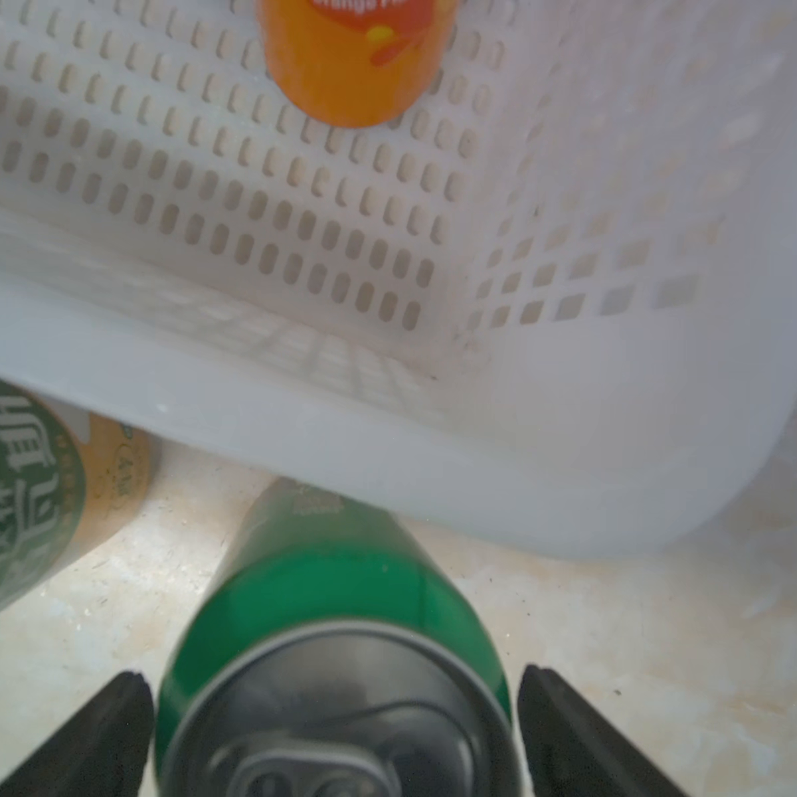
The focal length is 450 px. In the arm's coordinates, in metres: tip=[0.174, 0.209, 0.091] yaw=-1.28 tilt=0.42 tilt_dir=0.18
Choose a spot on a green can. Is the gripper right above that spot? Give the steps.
Green can: pixel (329, 586)
Going straight down, the gripper lands at: (341, 672)
Gap right in the image ~ -0.003 m
Gap up in the image ~ 0.026 m
Image right, in the arm's axes = (cos(yaw), sin(yaw)) = (cos(-1.28), sin(-1.28)) = (0.287, -0.958)
Image up, in the arm's axes = (-sin(yaw), cos(yaw)) = (0.958, 0.287)
Move = gap right * image right + gap up * image up = -0.003 * (0.287, -0.958) + 0.026 * (0.958, 0.287) = (0.024, 0.010) m
New position = tip + move = (0.174, 0.209) + (0.024, 0.010) = (0.198, 0.219) m
Distance to move = sqrt(0.024**2 + 0.010**2) = 0.026 m
Lined up (within 0.02 m)? 0.026 >= 0.02, so no
